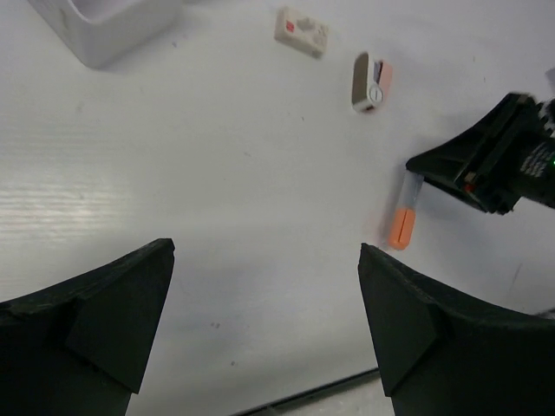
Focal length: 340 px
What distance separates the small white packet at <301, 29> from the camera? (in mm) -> Maybe 345 mm.
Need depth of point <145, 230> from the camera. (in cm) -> About 28.1 cm.
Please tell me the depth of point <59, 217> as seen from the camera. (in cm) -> Depth: 25.4 cm.
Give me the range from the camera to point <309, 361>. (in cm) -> 34.5 cm or so.
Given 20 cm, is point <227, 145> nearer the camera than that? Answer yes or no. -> no
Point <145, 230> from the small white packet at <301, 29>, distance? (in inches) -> Straight line: 9.8 in.
